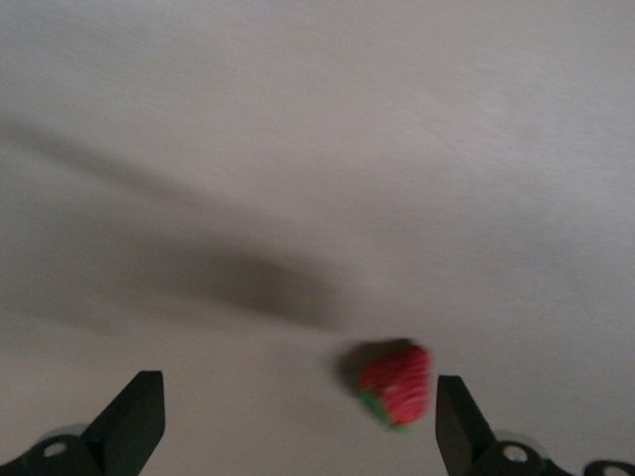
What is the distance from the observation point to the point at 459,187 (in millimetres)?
192

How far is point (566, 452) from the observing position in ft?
0.775

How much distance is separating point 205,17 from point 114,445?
0.463 feet

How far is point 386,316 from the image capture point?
0.676 ft

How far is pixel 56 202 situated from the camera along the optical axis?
182mm

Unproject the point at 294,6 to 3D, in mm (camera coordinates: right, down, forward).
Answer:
(-8, -85, 167)

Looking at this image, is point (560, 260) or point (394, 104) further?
point (560, 260)

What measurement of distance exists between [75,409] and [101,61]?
0.149 meters

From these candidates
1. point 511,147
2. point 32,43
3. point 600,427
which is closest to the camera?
point 32,43

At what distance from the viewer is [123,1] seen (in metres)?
0.163

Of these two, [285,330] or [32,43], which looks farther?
[285,330]

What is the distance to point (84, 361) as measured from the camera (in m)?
0.202

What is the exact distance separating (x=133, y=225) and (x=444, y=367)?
0.151 meters

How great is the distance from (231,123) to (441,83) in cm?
8.4

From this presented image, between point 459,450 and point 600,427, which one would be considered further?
point 600,427

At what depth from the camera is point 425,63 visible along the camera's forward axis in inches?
6.94

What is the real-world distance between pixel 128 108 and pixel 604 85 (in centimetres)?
18.9

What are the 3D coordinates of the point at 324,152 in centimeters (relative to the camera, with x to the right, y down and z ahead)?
(0.3, -3.4, 18.3)

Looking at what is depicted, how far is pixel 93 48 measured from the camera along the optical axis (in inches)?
6.58

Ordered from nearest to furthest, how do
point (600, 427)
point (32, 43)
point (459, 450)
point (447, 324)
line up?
point (459, 450), point (32, 43), point (447, 324), point (600, 427)

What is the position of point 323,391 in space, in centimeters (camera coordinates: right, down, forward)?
(0.3, 7.1, 21.5)

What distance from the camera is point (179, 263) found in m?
0.192

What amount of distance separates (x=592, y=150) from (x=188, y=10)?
0.562ft
